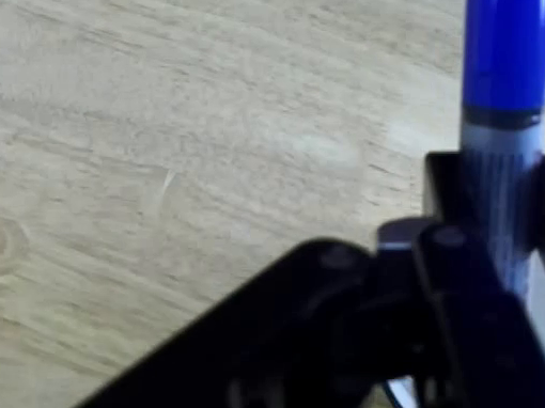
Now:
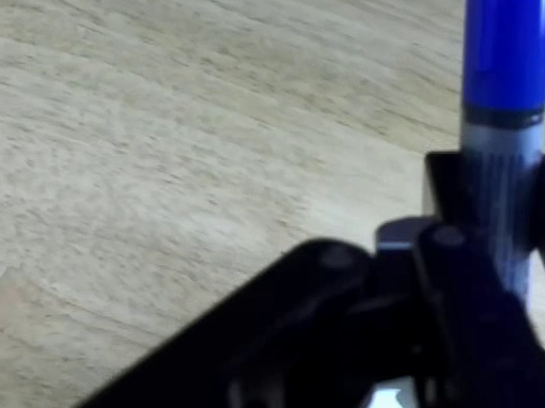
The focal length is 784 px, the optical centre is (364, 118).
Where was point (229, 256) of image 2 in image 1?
[330, 168]
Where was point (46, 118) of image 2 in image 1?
[197, 63]
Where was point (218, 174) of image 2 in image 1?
[322, 105]
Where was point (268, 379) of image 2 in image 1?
on the gripper
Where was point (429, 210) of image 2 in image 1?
on the gripper
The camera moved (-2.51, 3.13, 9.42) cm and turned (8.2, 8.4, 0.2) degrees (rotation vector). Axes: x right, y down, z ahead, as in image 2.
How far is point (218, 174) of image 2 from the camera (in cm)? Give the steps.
Same point in image 1: (322, 105)
Lens distortion: small
Corrected for the turn = (322, 105) rotated by (-8.2, -8.4, -0.2) degrees = (204, 219)
Disparity in y = 219 - 174 = 45 px
Pixels from centre = 219 - 118 = 101 px
Depth = (focal length * move down - pixels from centre * move ahead) / disparity = (784 * 3.13 - 101 * 9.42) / 45 = (2453.92 - 951.42) / 45 = 1502.5 / 45 = 33.4 cm
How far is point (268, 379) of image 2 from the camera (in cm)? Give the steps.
Same point in image 1: it moves with the camera, so can't triangulate
Depth by eye ≈ 10.0 cm
